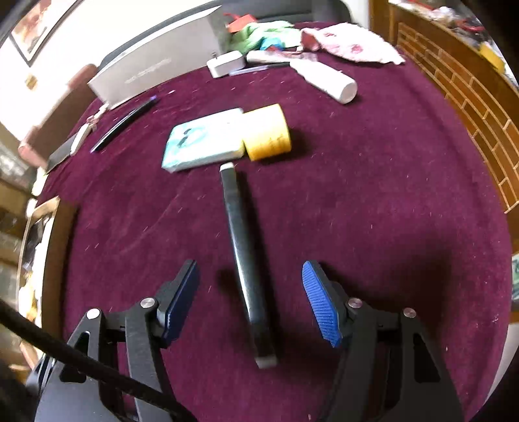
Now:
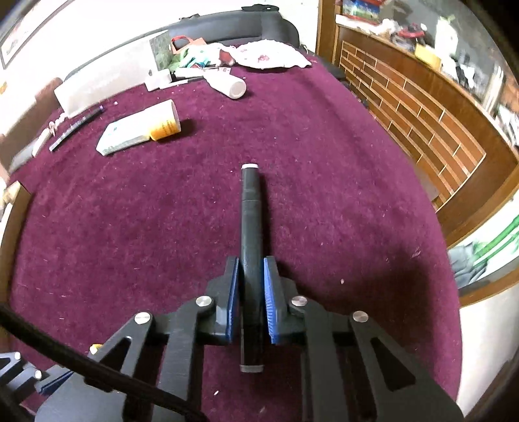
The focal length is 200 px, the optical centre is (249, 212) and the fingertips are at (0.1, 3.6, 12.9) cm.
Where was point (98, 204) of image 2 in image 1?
[181, 250]
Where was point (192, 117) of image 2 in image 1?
[298, 128]
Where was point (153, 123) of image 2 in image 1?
[255, 139]
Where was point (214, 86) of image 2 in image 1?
[311, 80]
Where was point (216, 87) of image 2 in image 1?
[315, 83]
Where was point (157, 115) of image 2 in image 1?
[261, 128]
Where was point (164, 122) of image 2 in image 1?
[273, 139]
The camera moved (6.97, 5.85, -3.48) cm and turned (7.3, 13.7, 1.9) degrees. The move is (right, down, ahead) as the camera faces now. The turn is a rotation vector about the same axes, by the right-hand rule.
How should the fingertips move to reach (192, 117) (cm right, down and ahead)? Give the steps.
Match in image 1: (298, 128)
Lens distortion: too large to triangulate
Estimated depth ≈ 21.9 cm
Right of the camera ≈ -7.0 cm
Down from the camera ≈ -11.6 cm
Offset = (right, down, depth) − fingertips = (-7.0, -11.6, 21.9) − (0.1, 3.6, 12.9) = (-7.1, -15.2, 9.0) cm
Between the fingers? no
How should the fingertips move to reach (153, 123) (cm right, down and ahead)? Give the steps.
Match in image 1: (255, 139)
Lens distortion: too large to triangulate
Estimated depth ≈ 17.7 cm
Right of the camera ≈ -10.0 cm
Down from the camera ≈ -9.3 cm
Offset = (right, down, depth) − fingertips = (-10.0, -9.3, 17.7) − (0.1, 3.6, 12.9) = (-10.1, -12.9, 4.8) cm
Between the fingers? no
